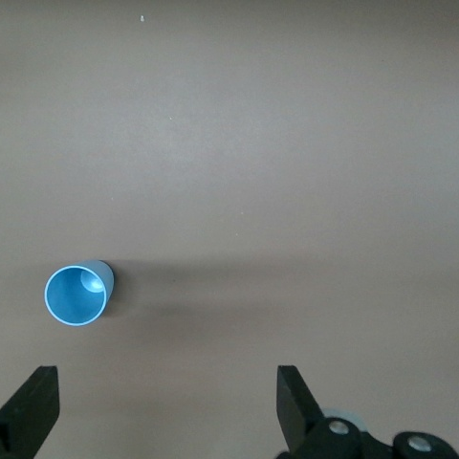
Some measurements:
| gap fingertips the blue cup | 424 millimetres. |
